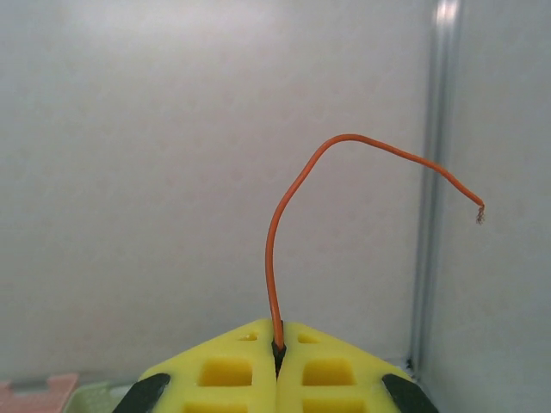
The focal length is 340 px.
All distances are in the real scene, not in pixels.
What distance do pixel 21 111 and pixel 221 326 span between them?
0.573m

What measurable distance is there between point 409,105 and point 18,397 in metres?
0.980

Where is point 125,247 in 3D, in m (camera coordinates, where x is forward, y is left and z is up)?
(0.690, 0.306, -0.078)

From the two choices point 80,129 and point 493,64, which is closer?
point 493,64

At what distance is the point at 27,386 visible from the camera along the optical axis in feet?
2.300

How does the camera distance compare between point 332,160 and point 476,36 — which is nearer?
point 476,36

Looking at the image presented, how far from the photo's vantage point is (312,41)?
0.568m

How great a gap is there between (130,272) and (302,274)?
1.193ft

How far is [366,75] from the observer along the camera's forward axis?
594mm

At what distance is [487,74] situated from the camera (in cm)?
49.8

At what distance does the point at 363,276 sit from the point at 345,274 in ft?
0.135

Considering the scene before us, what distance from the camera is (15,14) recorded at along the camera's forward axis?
0.534 m

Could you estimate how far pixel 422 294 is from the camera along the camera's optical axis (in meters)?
0.735

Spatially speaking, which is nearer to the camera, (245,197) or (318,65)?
(318,65)

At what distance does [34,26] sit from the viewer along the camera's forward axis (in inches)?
21.28

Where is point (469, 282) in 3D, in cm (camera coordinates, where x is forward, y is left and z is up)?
(58.7, -33.8, -12.8)

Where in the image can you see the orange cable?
(269, 245)

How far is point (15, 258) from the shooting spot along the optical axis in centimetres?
69.4
